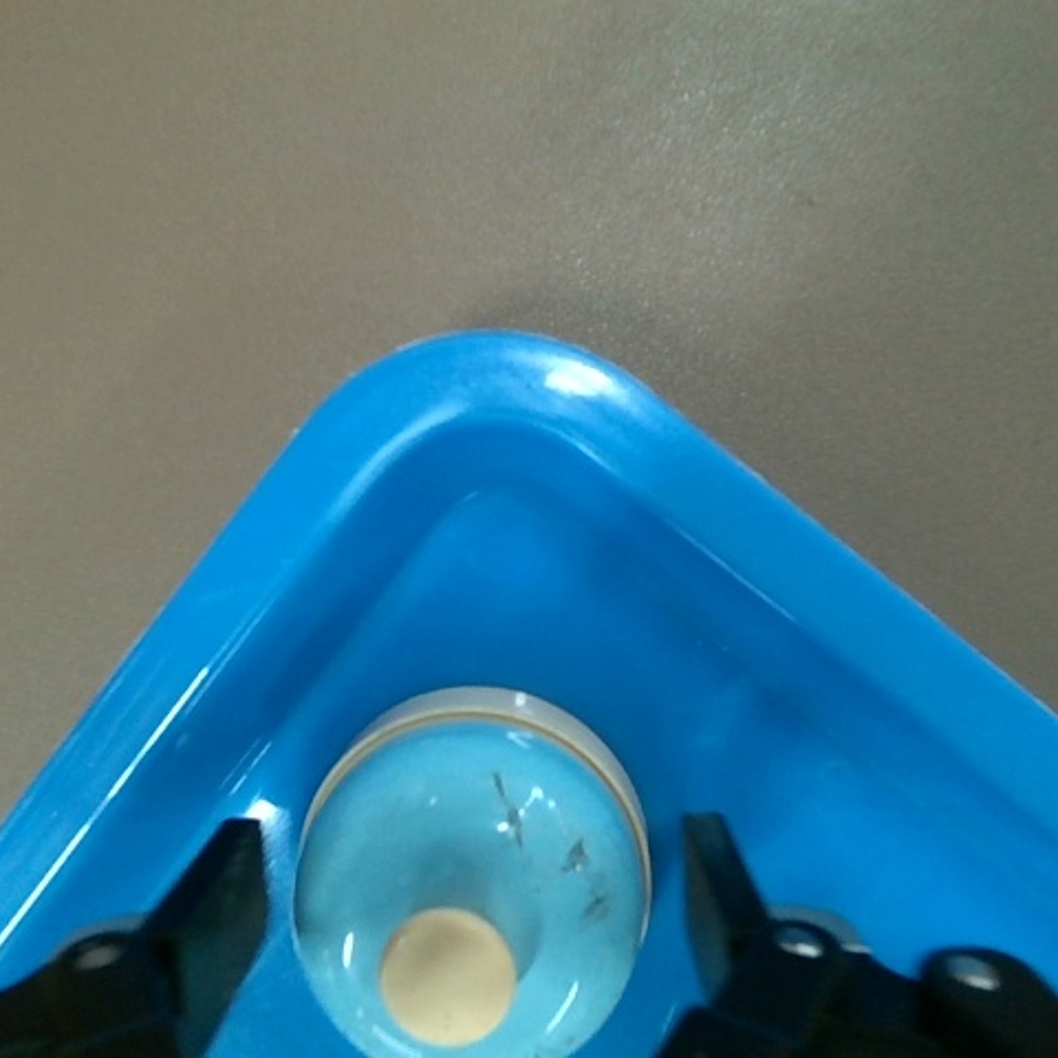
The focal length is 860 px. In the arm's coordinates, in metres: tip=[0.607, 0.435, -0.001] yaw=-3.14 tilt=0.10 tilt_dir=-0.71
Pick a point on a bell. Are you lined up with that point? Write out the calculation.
Bell: at (474, 867)
Where the gripper would land: (472, 843)
Error right in the picture ≈ 0.006 m
Error up in the picture ≈ 0.011 m, after correcting for the viewing angle (in raw pixels, the point is below the landing spot)
Picture right, in the arm's axes = (cos(yaw), sin(yaw)) = (cos(-3.14), sin(-3.14)) = (-1.000, -0.002)
Picture up, in the arm's axes = (-sin(yaw), cos(yaw)) = (0.002, -1.000)
Move = error right × picture right + error up × picture up = 0.006 × (-1.000, -0.002) + 0.011 × (0.002, -1.000) = (-0.006, -0.011) m
New position = tip + move = (0.607, 0.435) + (-0.006, -0.011) = (0.601, 0.424) m
Distance to move = √((-0.006)² + (-0.011)²) = 0.013 m
Lined up (within 0.02 m)? 0.013 < 0.02, so yes
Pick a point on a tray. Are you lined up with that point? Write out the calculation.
Tray: at (547, 430)
Where the gripper would land: (472, 843)
Error right in the picture ≈ 0.017 m
Error up in the picture ≈ 0.077 m
Picture right, in the arm's axes = (cos(yaw), sin(yaw)) = (cos(-3.14), sin(-3.14)) = (-1.000, -0.002)
Picture up, in the arm's axes = (-sin(yaw), cos(yaw)) = (0.002, -1.000)
Move = error right × picture right + error up × picture up = 0.017 × (-1.000, -0.002) + 0.077 × (0.002, -1.000) = (-0.017, -0.077) m
New position = tip + move = (0.607, 0.435) + (-0.017, -0.077) = (0.590, 0.358) m
Distance to move = √((-0.017)² + (-0.077)²) = 0.079 m
Lined up (within 0.02 m)? 0.079 ≥ 0.02, so no
